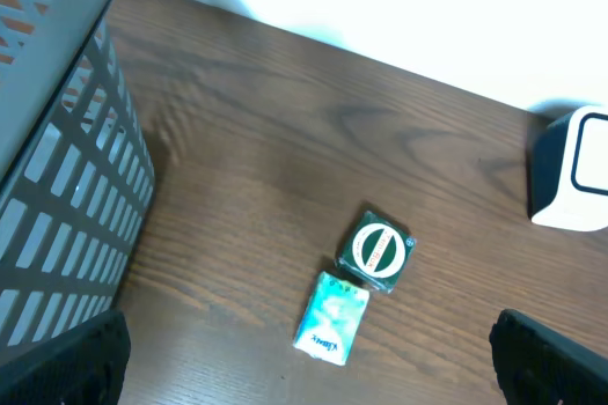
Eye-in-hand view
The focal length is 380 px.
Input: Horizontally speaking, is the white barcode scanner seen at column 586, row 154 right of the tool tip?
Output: Yes
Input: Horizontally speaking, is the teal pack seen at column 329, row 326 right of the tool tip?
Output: Yes
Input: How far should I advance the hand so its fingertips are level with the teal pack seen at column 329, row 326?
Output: About 193 mm
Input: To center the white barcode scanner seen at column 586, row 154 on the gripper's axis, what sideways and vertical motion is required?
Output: 295 mm right, 58 mm down
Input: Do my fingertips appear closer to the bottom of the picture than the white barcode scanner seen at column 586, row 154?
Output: Yes
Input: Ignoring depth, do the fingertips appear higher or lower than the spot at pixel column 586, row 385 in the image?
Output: Higher
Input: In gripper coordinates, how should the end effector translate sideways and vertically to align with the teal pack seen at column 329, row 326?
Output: 21 mm right, 190 mm down
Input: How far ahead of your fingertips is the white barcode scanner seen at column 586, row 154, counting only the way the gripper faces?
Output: About 304 mm
